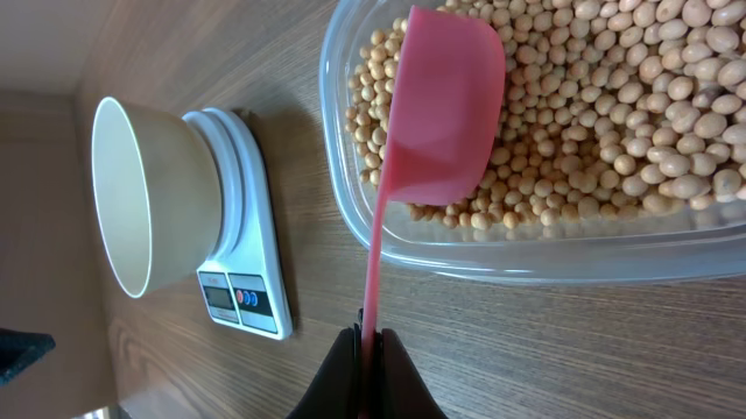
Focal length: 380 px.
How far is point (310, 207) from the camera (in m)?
0.300
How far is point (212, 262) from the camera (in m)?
0.386
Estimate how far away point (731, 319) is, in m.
0.136
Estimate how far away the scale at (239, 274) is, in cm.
35.8
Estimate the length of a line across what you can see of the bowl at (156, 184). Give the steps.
Physical span ≈ 13.7 cm
Edges: (148, 108), (167, 284)
Span in pixels = √((167 − 148)² + (284 − 108)²) = 177 px
